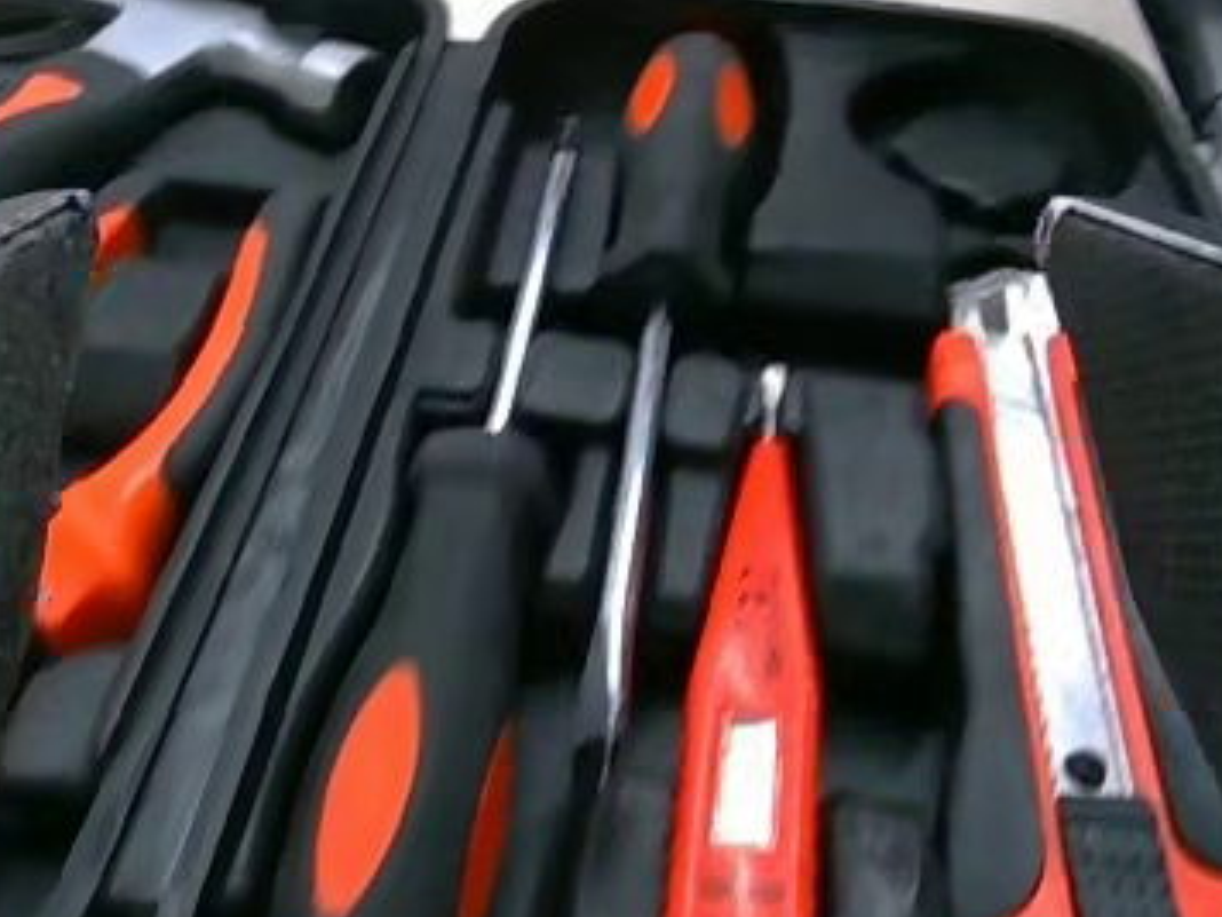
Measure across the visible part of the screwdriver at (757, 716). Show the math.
Real span ~ 1.7 cm
Endpoints: (687, 711), (817, 721)
Span in the image = sqrt((817 - 687)**2 + (721 - 711)**2) = 130 px
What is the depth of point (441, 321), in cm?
23.0
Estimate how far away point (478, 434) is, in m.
0.21
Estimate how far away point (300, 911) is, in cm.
15.1
